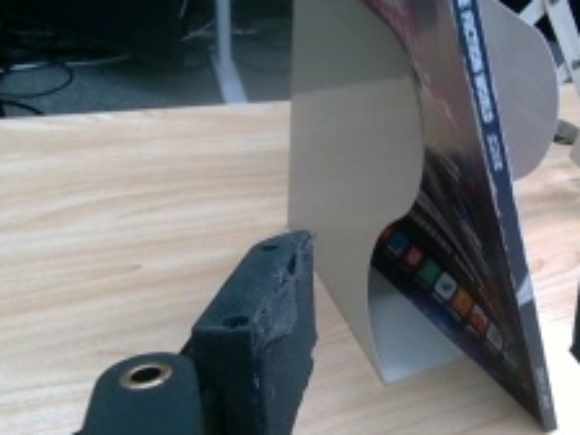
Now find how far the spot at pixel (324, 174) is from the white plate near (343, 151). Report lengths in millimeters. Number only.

34

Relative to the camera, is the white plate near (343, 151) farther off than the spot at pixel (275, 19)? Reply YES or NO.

NO

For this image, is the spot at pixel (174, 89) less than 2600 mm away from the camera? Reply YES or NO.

YES

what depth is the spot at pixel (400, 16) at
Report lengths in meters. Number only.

0.179

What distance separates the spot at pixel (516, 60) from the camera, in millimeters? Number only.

279

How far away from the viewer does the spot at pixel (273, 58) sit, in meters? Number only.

2.015

